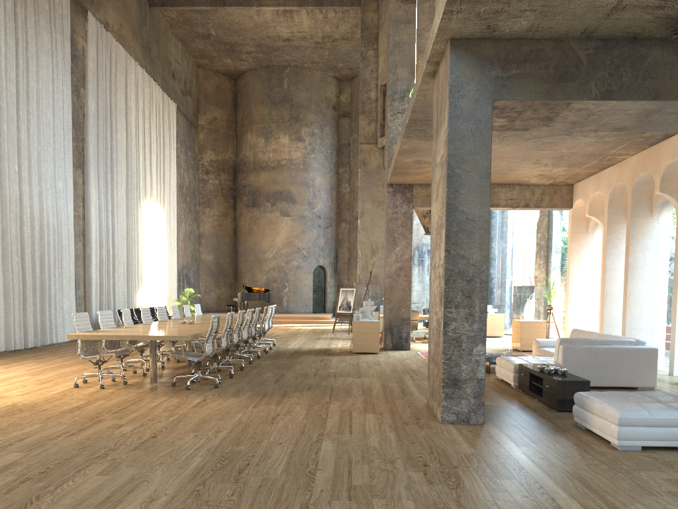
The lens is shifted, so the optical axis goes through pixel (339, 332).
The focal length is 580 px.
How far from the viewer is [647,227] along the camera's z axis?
34.7 feet

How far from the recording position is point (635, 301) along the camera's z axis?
10.7 meters

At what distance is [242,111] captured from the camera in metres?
27.5

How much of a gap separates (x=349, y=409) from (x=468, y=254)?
7.24 ft

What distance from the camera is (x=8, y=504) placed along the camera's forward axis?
12.0 ft

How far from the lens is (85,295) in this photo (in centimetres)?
1570

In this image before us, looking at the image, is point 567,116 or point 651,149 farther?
point 651,149

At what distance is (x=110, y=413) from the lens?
6327 millimetres

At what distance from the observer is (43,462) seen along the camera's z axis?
14.9ft

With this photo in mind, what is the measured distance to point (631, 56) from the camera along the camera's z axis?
18.8 ft

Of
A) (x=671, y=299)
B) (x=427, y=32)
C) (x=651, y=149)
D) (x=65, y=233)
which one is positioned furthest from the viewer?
(x=671, y=299)

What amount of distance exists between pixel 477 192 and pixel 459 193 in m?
0.19

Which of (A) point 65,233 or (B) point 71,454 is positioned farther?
(A) point 65,233

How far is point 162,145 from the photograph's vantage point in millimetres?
21360

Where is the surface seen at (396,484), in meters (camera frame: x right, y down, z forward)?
(0.40, 1.06, 4.10)

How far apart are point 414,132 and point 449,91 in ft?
11.3

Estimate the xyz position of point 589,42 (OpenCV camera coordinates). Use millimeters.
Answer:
(2464, -2854, 5721)

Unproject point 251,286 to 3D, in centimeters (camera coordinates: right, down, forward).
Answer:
(-412, -220, 2754)

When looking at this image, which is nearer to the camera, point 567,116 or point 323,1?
point 567,116

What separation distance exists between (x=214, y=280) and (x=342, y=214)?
7053mm

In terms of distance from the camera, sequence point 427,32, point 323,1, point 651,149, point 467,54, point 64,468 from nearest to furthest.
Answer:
point 64,468
point 467,54
point 651,149
point 427,32
point 323,1

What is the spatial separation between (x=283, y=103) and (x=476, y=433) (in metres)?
24.1

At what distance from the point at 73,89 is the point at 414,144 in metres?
10.00
